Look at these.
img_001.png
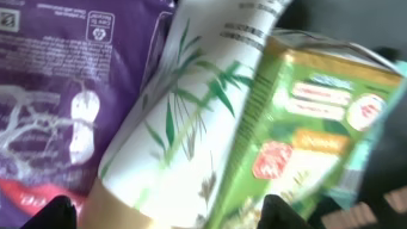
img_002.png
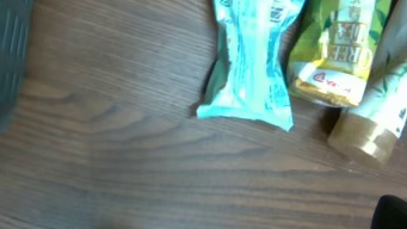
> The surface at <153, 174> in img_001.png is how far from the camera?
12.8 centimeters.
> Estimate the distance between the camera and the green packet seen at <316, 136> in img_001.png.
15.6 centimeters.
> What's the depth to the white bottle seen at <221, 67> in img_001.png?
12.7 centimeters.
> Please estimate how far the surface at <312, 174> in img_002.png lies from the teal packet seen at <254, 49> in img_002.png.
13.4 centimeters.
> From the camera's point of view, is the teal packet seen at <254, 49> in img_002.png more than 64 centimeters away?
No.
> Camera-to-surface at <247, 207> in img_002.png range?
37.1 centimeters.
